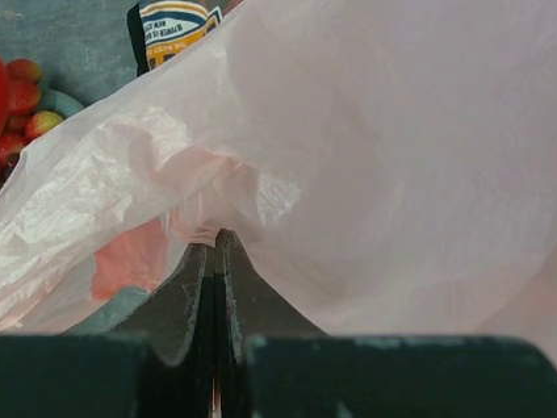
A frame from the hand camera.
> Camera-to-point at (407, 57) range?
It's roughly 19.6 cm from the lens.
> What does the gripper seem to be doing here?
It seems to be grasping or handling a thin, crinkled plastic bag.
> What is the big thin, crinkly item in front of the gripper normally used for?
It looks like a plastic bag, which is normally used for carrying or holding things.
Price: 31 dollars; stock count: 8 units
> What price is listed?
31 dollars
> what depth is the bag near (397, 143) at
Roughly 19.7 cm.
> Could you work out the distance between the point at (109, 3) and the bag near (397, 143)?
I get 43.7 cm.
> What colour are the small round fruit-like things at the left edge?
They are mostly red, with some yellow patches.
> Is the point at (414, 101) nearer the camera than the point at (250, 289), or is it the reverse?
It's the point at (250, 289).
